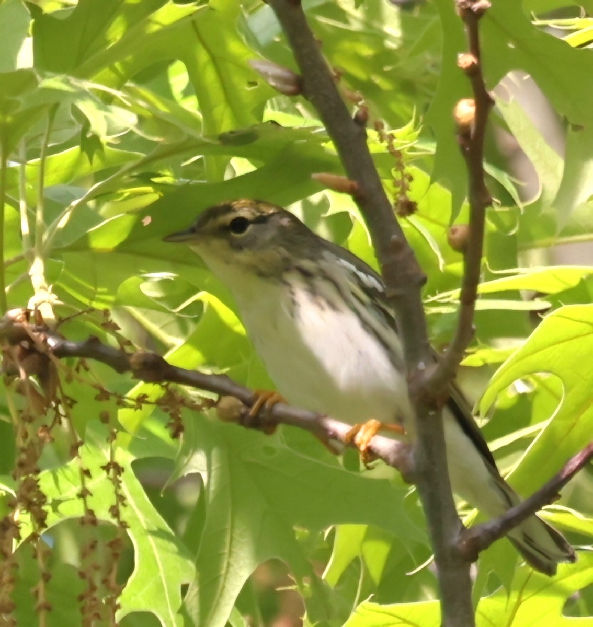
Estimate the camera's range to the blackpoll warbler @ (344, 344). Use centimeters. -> Along the camera's viewing axis, the blackpoll warbler @ (344, 344) is 38.1 cm out.
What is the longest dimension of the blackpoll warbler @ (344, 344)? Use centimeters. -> The longest visible dimension of the blackpoll warbler @ (344, 344) is 12.2 cm.
